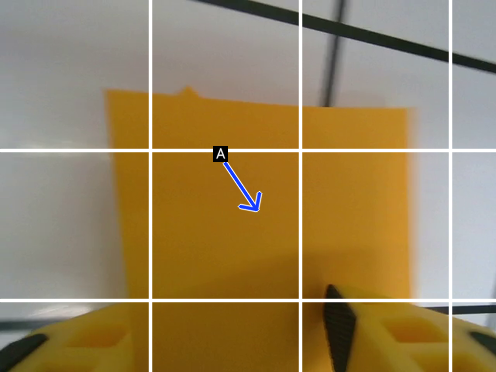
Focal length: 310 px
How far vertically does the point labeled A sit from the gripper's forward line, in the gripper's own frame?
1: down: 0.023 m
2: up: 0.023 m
2
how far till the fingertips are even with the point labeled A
0.016 m
